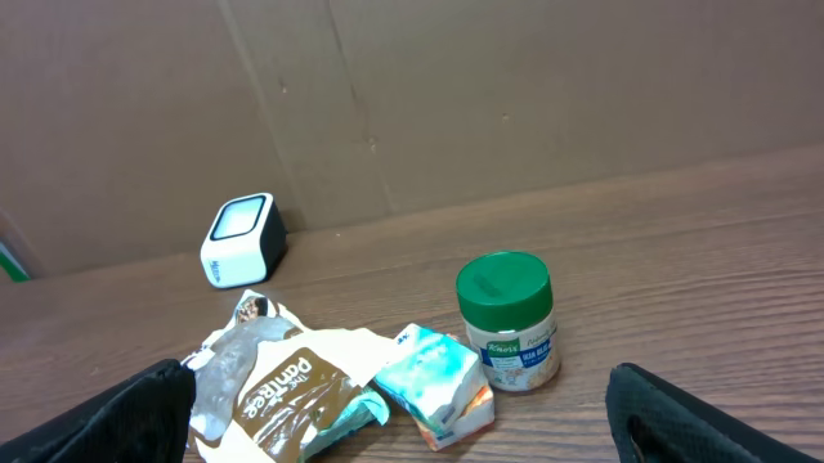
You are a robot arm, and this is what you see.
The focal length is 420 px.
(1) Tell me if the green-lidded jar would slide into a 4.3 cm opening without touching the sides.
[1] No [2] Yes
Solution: 1
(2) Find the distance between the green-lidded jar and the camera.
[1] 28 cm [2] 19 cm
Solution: 1
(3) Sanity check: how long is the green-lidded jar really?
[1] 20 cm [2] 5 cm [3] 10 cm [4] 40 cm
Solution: 3
